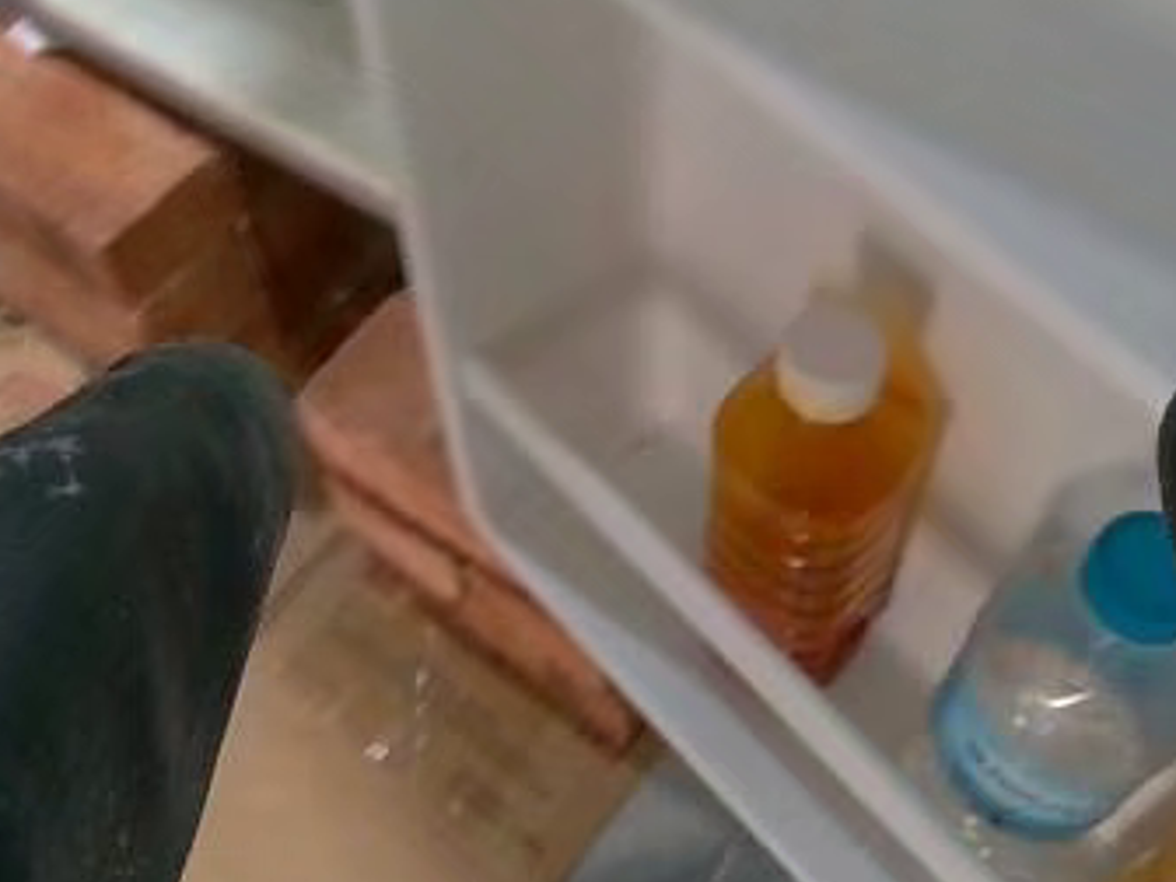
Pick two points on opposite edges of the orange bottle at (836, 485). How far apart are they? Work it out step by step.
Actual size: about 7.0 cm
Edges: (712, 440), (916, 515)
Size in the image = sqrt((916 - 712)^2 + (515 - 440)^2) = 217 px
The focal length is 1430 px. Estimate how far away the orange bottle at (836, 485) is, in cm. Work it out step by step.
Distance from the camera = focal length * actual size / size in the image = 1430 * 7.0 / 217 = 46.1 cm
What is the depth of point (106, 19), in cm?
81.5
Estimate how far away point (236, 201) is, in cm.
86.5
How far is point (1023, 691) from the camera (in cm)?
40.2
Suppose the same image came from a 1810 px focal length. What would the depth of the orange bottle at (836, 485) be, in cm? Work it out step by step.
Distance from the camera = focal length * actual size / size in the image = 1810 * 7.0 / 217 = 58.4 cm
